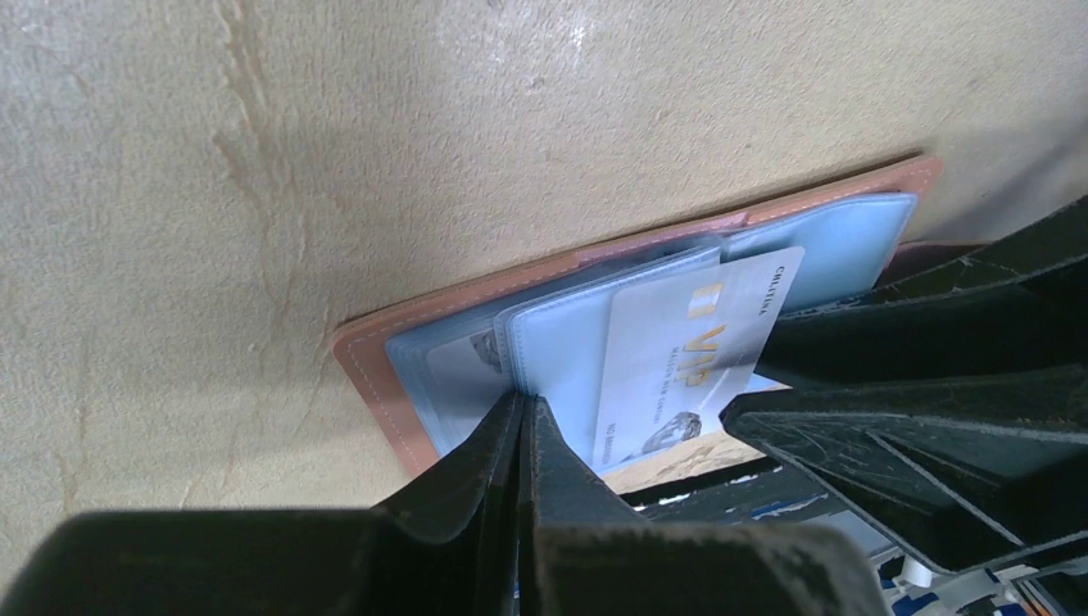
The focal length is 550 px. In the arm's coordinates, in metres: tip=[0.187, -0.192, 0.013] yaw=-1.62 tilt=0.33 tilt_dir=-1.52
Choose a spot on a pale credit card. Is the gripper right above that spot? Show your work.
Pale credit card: pixel (693, 320)
Spot straight below the gripper: (511, 371)
Offset right in the image: about 0.049 m
Offset up in the image: about 0.015 m
Image right, in the arm's axes = (cos(yaw), sin(yaw)) = (cos(-1.62), sin(-1.62)) = (-0.049, -0.999)
Image up, in the arm's axes = (-sin(yaw), cos(yaw)) = (0.999, -0.049)
Move = offset right * image right + offset up * image up = 0.049 * (-0.049, -0.999) + 0.015 * (0.999, -0.049) = (0.013, -0.050) m
Goal = tip + move = (0.187, -0.192) + (0.013, -0.050) = (0.200, -0.242) m
Distance to move = sqrt(0.013^2 + (-0.050)^2) = 0.052 m
Lined up (within 0.02 m)? 0.052 >= 0.02, so no
